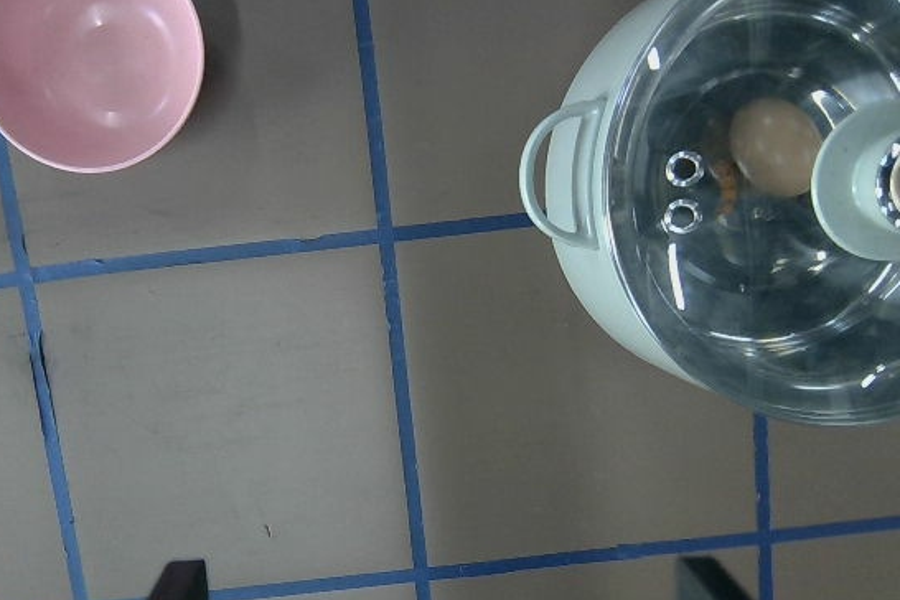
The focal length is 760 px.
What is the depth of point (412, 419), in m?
0.52
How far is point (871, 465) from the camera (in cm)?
52.2
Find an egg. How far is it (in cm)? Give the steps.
Position in the image: (773, 139)
Opposite edges: (760, 189), (785, 101)
Size in pixels = sqrt((785 - 760)^2 + (189 - 101)^2) = 91 px
Real size: about 4.9 cm
Depth = focal length * real size / size in pixels = 760 * 4.9 / 91 = 40.9 cm
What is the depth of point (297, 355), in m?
0.51
